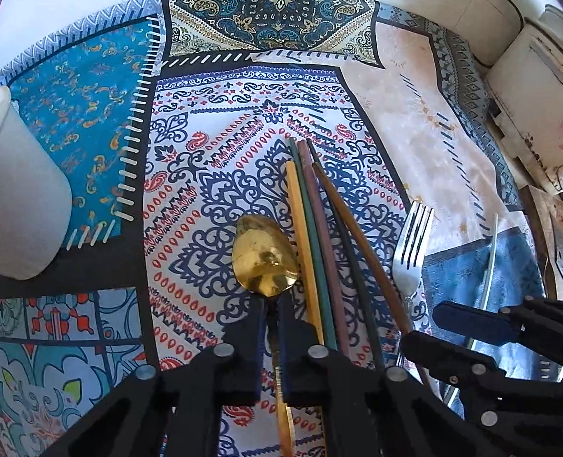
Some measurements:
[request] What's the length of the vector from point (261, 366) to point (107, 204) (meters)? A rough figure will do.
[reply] Roughly 0.13 meters in a straight line.
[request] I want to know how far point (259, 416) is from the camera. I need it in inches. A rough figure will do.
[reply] That's 4 inches.
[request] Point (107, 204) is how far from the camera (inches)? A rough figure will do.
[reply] Depth: 5 inches.
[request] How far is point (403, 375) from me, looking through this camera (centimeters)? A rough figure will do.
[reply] 6 centimeters, roughly.
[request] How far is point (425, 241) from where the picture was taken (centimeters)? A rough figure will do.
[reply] About 15 centimeters.
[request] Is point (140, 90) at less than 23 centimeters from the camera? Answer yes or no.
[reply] yes
